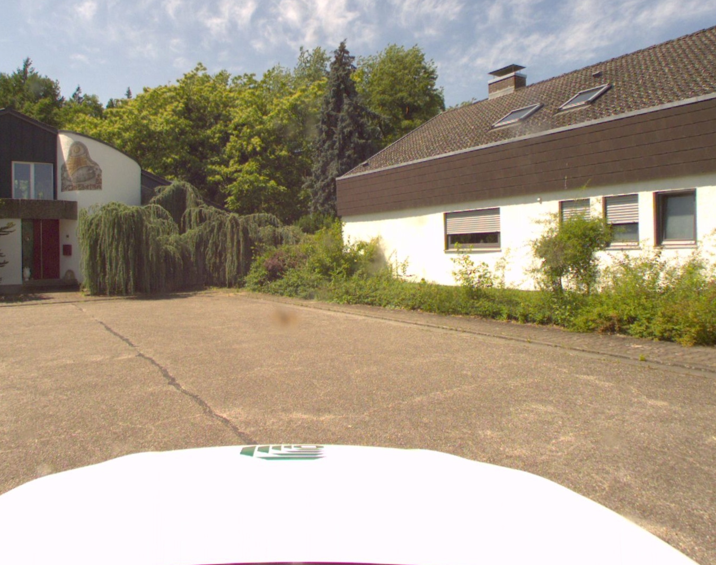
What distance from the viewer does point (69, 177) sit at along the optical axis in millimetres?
19429

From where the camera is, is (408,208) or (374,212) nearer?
(408,208)

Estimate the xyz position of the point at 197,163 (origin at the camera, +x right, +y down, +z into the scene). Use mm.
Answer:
(-17043, -12366, 51512)

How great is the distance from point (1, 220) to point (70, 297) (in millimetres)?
4792

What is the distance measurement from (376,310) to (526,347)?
4.82m

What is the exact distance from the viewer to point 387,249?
59.3ft

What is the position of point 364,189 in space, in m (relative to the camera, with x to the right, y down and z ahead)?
(0.08, -3.34, 18.64)

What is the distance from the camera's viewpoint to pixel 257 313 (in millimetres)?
11936

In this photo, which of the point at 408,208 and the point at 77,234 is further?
the point at 77,234

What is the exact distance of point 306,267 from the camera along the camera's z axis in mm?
16999

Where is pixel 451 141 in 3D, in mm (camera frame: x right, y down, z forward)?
(2724, -4293, 16250)

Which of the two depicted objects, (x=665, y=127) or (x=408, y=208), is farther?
(x=408, y=208)

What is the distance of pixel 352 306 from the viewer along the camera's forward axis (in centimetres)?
1321

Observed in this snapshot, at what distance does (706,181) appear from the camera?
10.9 m

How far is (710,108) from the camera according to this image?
1058 centimetres

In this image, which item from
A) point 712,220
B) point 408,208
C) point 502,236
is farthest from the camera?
point 408,208

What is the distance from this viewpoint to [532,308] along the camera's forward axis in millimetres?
10424

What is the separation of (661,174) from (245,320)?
29.2 ft

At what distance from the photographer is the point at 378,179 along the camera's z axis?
59.2 feet

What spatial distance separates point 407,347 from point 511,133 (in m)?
9.08

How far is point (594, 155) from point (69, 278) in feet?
60.8

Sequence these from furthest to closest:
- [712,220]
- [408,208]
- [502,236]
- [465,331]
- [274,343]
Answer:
[408,208] → [502,236] → [712,220] → [465,331] → [274,343]

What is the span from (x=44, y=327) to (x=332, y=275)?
8188 mm
